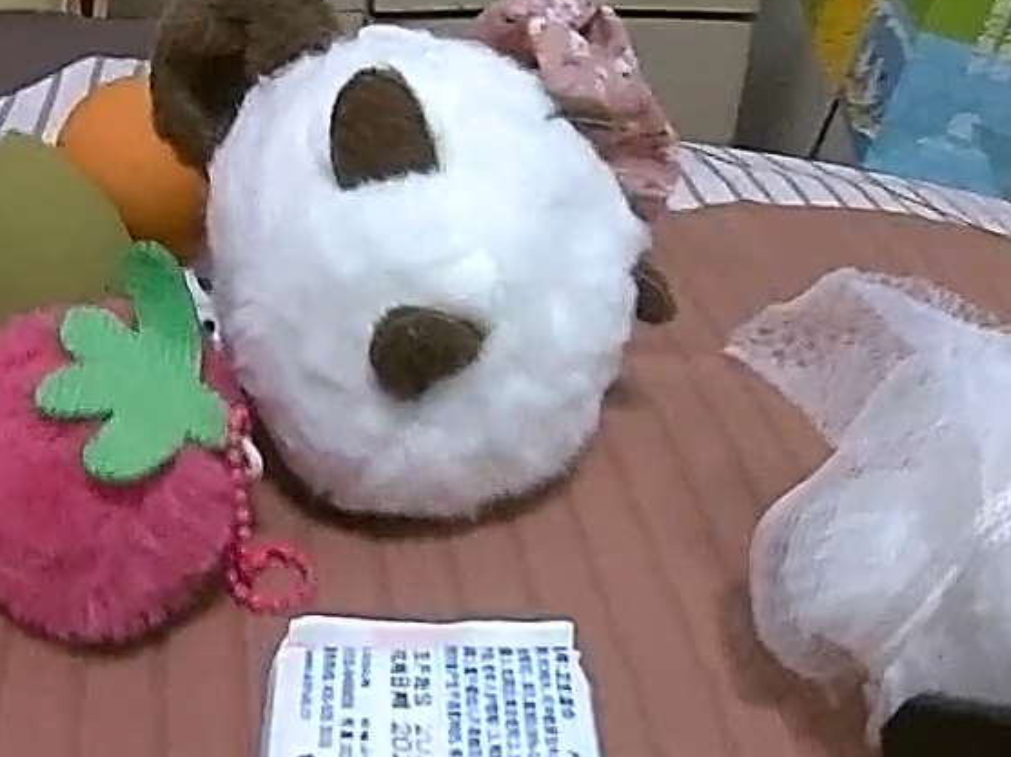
required jaw opening for the white panda plush - 7.0 centimeters
the white panda plush observed depth - 20.7 centimeters
